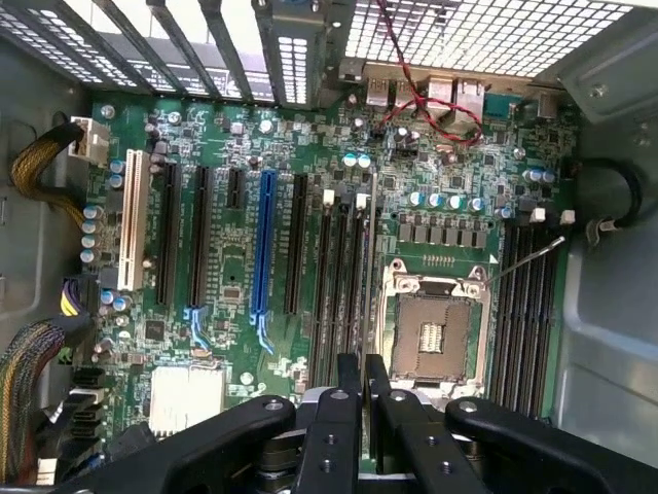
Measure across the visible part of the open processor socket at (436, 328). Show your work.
Physical span ≈ 7.5 cm
Edge pixels: (377, 324), (486, 333)
Apparent span = √((486 − 377)² + (333 − 324)²) = 109 px
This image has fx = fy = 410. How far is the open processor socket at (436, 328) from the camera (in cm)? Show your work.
Distance = focal length × physical span ÷ apparent span = 410 × 7.5 ÷ 109 = 28.2 cm
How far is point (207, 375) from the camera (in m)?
0.259
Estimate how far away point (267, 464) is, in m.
0.098
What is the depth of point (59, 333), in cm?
18.9
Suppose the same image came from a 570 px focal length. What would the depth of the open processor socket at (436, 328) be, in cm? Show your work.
Distance = focal length × physical span ÷ apparent span = 570 × 7.5 ÷ 109 = 39.2 cm
